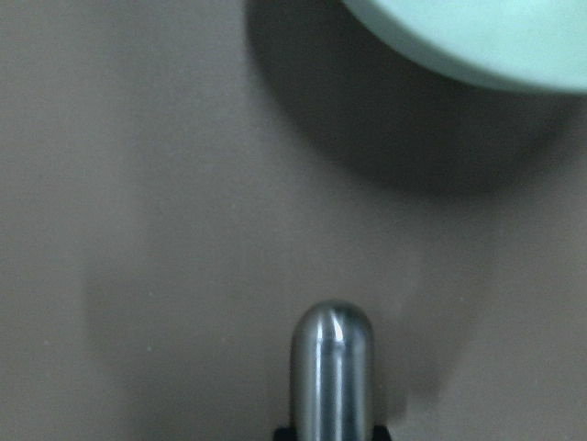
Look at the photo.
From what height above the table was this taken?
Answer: The camera is at 14.2 cm.
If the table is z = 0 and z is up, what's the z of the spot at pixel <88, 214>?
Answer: It's 0.0 cm up.
